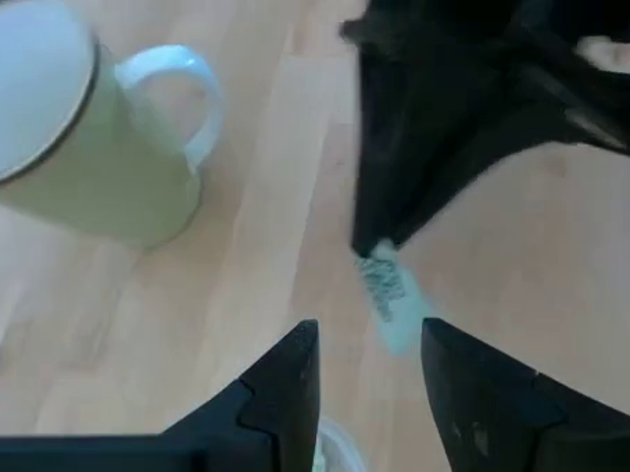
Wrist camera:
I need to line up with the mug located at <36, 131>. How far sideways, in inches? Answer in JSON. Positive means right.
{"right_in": -5.0}
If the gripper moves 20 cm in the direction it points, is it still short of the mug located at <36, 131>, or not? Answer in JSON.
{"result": false}
